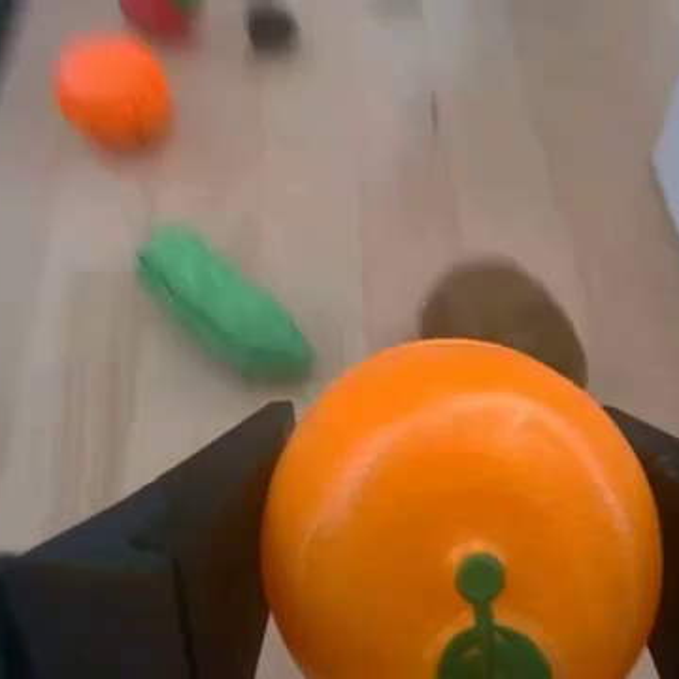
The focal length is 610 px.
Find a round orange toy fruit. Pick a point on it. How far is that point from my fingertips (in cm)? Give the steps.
Where the fingertips would meet: pixel (450, 439), depth ≈ 10.9 cm
Round orange toy fruit: pixel (461, 529), depth ≈ 6.9 cm
Forward = object depth - fingertip depth = 6.9 - 10.9 = -4.0 cm
Right of the fingertips ≈ -0.3 cm
Down from the fingertips ≈ 0.3 cm
Total distance = √(forward² + right² + down²) = √((-4.0)² + (-0.3)² + 0.3²) = 4.0 cm
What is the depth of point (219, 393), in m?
0.244
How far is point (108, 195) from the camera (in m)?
0.291
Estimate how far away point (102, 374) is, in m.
0.248
